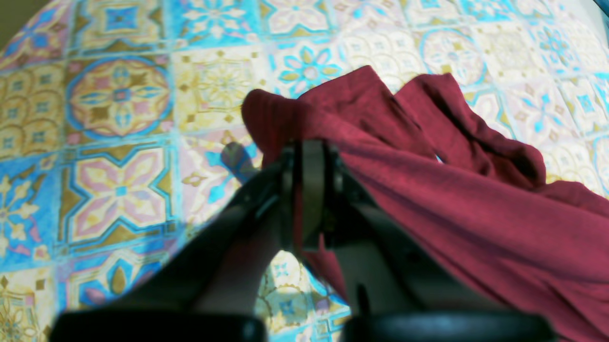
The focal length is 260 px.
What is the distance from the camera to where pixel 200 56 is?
10.46 inches

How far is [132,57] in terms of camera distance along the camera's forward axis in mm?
256

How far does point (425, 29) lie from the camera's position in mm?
324

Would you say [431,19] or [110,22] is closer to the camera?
[110,22]

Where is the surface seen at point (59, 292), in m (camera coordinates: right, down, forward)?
(-0.183, 0.088, 0.186)

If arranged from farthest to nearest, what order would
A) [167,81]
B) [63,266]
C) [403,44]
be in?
1. [403,44]
2. [167,81]
3. [63,266]

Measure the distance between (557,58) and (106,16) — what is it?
55.9cm

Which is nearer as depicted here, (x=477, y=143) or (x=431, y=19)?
(x=477, y=143)

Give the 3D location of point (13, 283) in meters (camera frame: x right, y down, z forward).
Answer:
(-0.217, 0.081, 0.184)

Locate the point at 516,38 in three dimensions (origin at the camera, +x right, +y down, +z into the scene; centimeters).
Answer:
(28.2, -18.4, 34.7)

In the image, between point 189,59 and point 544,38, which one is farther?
point 544,38

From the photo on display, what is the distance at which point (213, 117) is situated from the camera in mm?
247

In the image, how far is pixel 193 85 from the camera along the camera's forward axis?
0.25m

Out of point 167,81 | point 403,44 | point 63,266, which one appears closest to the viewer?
point 63,266

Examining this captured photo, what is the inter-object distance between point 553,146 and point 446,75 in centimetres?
15.3

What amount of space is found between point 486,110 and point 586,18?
293mm

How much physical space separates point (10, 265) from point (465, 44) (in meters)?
0.50

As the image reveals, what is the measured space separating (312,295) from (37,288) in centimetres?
20.4

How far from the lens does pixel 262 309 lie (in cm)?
20.1

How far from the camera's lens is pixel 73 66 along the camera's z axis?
0.24 m

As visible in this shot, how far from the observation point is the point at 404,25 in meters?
0.32

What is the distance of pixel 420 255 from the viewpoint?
2.48 inches

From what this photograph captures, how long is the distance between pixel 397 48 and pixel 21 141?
1.258 ft
